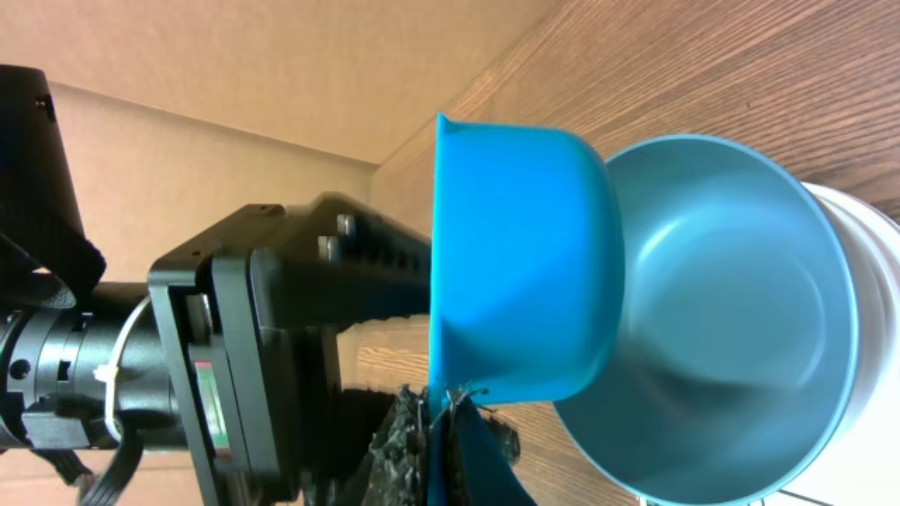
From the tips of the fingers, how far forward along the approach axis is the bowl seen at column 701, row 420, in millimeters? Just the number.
116
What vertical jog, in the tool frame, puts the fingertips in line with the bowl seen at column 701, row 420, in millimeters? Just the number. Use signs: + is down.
116
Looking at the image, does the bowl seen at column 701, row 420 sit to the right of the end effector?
yes
